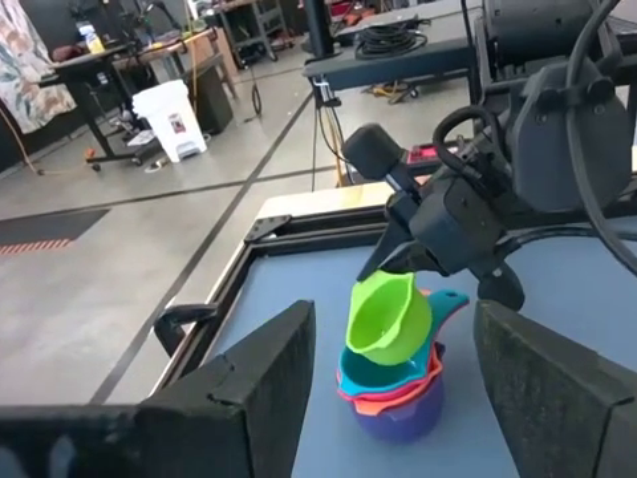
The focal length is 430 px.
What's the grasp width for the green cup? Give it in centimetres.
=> 6.2
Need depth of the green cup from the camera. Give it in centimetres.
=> 29.9
